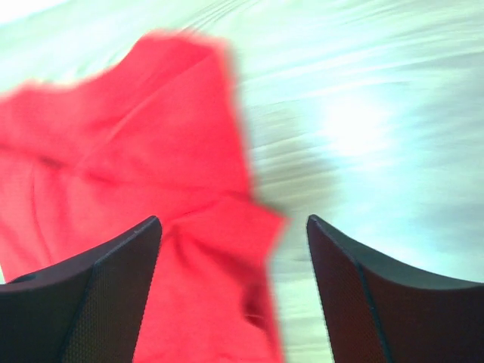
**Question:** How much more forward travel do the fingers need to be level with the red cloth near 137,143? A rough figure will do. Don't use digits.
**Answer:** Ten centimetres

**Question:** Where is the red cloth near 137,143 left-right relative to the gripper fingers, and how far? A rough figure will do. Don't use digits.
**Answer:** Left: eight centimetres

